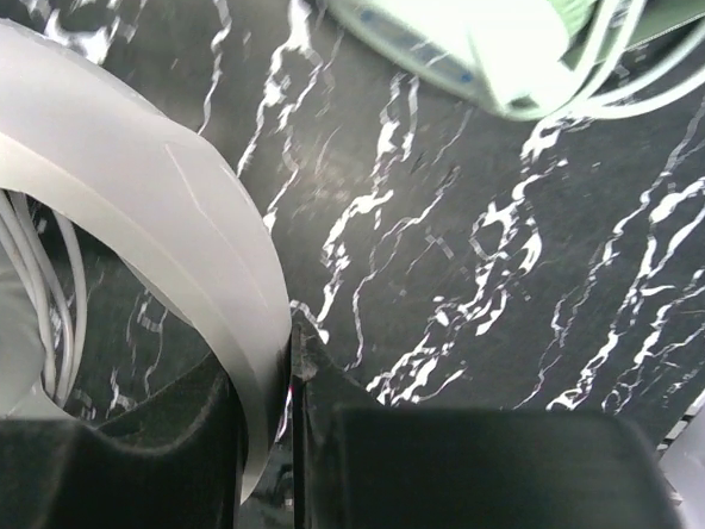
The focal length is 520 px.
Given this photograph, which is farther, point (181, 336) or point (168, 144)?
point (181, 336)

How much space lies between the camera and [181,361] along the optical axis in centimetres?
32.6

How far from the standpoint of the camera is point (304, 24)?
24.8 cm

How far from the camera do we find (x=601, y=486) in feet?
0.11

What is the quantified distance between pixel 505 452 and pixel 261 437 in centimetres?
9.2

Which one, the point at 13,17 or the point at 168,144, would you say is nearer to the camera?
the point at 168,144

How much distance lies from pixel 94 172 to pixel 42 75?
0.068 feet

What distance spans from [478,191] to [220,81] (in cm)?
15.9

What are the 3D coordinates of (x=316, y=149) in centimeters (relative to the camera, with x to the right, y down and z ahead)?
(-2.0, -6.2, 27.9)

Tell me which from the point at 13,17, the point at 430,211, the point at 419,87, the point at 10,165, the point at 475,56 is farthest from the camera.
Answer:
the point at 430,211

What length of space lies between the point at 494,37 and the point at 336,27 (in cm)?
10.4

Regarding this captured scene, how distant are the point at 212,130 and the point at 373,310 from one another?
0.15m

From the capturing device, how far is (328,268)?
316 millimetres

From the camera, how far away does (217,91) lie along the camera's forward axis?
25.2 cm

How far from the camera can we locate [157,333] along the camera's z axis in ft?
1.02

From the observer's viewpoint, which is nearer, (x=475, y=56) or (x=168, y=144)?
(x=168, y=144)

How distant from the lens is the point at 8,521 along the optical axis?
0.03 meters

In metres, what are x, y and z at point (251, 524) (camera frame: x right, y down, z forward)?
(-0.083, 0.215, 0.415)

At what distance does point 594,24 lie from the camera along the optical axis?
0.21 meters

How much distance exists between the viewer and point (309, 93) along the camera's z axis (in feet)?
0.87

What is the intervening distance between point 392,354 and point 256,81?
0.658 feet

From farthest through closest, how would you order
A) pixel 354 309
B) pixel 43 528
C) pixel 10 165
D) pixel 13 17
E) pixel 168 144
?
pixel 354 309 > pixel 13 17 > pixel 168 144 > pixel 10 165 > pixel 43 528

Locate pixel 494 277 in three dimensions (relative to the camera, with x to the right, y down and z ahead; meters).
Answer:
(0.091, 0.008, 0.346)
